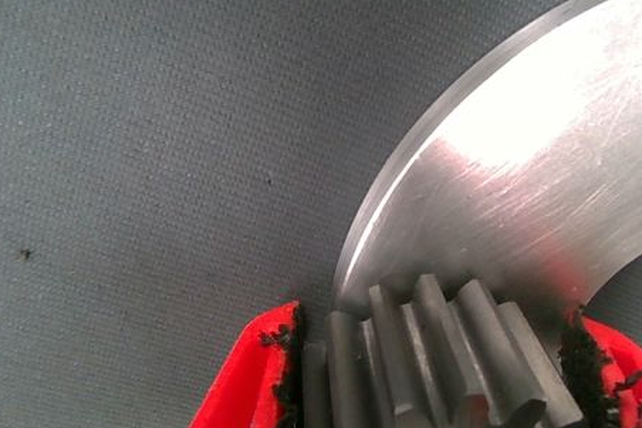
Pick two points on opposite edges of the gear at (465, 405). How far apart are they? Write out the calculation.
True span: about 3.7 cm
Edge pixels: (304, 405), (575, 405)
Span in the image = 575 - 304 = 271 px
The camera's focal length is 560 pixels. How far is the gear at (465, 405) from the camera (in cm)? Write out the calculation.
Depth = focal length * true span / span in the image = 560 * 3.7 / 271 = 7.6 cm
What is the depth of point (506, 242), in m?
0.091
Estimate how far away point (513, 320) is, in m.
0.085
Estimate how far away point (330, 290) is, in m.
0.095
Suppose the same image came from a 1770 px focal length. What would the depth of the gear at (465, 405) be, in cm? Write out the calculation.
Depth = focal length * true span / span in the image = 1770 * 3.7 / 271 = 24.2 cm
